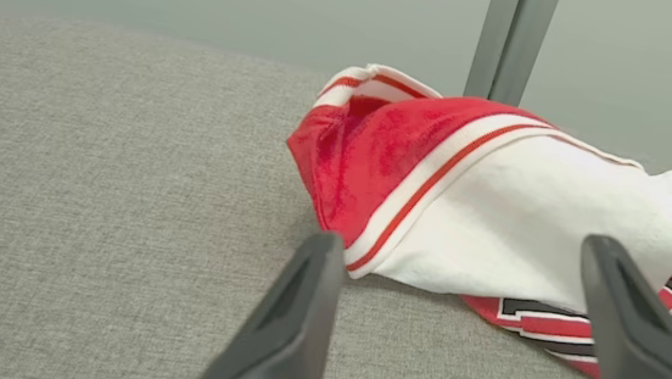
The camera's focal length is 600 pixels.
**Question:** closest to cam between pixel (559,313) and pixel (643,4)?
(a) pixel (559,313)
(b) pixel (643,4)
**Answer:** (a)

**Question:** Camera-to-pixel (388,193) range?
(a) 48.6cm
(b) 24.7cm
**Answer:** (b)

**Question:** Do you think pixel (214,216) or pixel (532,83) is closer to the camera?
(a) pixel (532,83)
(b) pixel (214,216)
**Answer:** (b)

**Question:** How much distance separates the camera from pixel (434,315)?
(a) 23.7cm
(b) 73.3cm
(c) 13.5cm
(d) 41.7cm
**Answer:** (a)

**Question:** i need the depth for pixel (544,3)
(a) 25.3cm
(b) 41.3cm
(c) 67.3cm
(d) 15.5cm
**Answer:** (c)

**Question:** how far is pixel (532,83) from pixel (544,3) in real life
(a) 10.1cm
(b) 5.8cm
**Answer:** (a)

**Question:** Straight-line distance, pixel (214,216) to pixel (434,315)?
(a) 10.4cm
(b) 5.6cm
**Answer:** (a)

